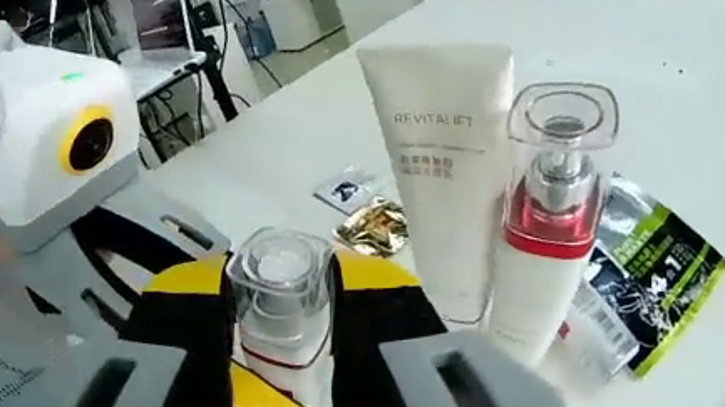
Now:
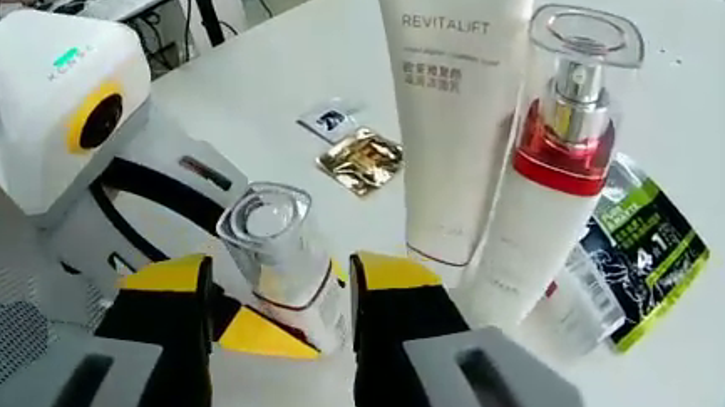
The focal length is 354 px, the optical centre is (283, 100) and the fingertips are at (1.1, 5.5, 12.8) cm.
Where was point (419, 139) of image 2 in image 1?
[422, 220]
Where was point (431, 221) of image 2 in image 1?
[440, 287]
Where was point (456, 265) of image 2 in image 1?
[467, 323]
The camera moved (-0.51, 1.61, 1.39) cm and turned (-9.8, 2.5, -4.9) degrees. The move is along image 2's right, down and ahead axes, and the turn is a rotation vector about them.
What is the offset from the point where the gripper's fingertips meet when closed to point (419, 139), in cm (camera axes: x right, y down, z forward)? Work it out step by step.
In image 1: (422, 220)
Lens distortion: too large to triangulate
Estimated depth ≈ 13.3 cm
Right of the camera ≈ 5.4 cm
Down from the camera ≈ 1.6 cm
Offset = (right, down, depth) − fingertips = (5.4, 1.6, 13.3) − (1.1, 5.5, 12.8) = (4.3, -3.9, 0.5) cm
Between the fingers? no
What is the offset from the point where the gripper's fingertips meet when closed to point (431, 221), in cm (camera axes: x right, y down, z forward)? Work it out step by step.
In image 1: (440, 287)
Lens distortion: too large to triangulate
Estimated depth ≈ 14.9 cm
Right of the camera ≈ 6.9 cm
Down from the camera ≈ 5.7 cm
Offset = (right, down, depth) − fingertips = (6.9, 5.7, 14.9) − (1.1, 5.5, 12.8) = (5.8, 0.2, 2.1) cm
Between the fingers? no
